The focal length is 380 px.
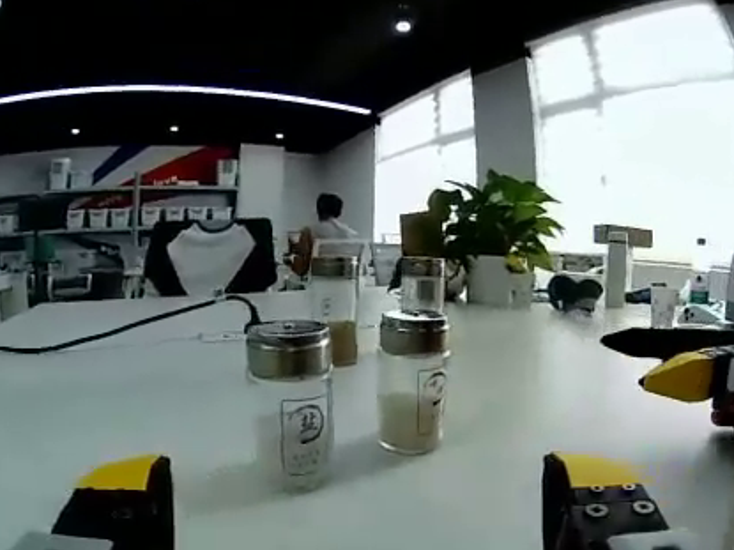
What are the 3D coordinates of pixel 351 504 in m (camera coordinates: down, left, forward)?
(0.117, 0.008, 0.163)

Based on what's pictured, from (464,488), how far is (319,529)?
8.4 cm

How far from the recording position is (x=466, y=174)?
320.8cm

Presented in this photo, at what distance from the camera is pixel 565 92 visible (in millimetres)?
2233

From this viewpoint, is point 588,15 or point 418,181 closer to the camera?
point 588,15

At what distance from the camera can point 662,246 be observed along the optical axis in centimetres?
171.2

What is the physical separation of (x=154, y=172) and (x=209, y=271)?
4.321 m

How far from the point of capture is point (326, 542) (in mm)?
134

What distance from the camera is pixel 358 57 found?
3.366 metres

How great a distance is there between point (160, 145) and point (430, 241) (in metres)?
4.944

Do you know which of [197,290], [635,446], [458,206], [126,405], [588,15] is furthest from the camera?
[588,15]

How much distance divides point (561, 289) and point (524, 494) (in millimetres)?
775

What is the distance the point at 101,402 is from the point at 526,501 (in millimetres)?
332

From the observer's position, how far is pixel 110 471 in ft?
0.267

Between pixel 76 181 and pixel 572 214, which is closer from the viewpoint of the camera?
pixel 572 214

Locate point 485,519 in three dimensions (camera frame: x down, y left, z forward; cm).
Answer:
(11.9, -5.9, 14.7)

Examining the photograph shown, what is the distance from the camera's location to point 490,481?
180 mm

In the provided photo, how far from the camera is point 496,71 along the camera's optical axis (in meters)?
2.734

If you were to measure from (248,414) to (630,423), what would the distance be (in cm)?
31.2

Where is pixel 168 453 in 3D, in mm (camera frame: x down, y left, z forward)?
(113, 128, 194)

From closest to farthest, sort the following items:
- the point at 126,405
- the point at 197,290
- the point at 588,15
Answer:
the point at 126,405 → the point at 197,290 → the point at 588,15

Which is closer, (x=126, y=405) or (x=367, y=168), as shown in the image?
(x=126, y=405)

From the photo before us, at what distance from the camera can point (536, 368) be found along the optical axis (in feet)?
1.293
